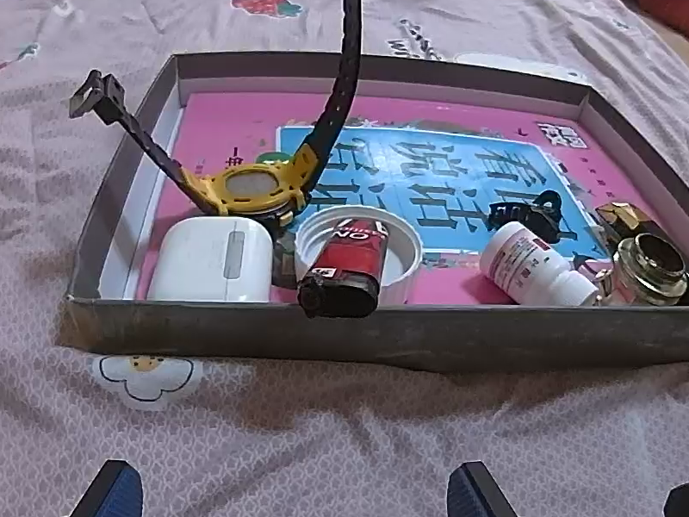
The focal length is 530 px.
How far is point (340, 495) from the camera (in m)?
0.17
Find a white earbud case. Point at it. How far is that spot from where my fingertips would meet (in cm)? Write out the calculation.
Where the fingertips would meet: pixel (299, 468), depth ≈ 13.1 cm
White earbud case: pixel (212, 258), depth ≈ 19.0 cm
Forward = object depth - fingertip depth = 19.0 - 13.1 = 5.9 cm
Right of the fingertips ≈ -3.1 cm
Down from the fingertips ≈ -6.0 cm
Straight-line distance = sqrt(forward^2 + right^2 + down^2) = sqrt(5.9^2 + (-3.1)^2 + (-6.0)^2) = 9.0 cm
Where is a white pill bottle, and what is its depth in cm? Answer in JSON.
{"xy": [533, 267], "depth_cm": 19.1}
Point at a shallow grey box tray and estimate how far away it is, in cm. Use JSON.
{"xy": [412, 334], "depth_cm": 17.6}
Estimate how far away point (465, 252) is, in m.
0.23
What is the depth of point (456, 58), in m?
0.42
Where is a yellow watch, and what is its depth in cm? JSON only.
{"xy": [253, 185], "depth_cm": 22.9}
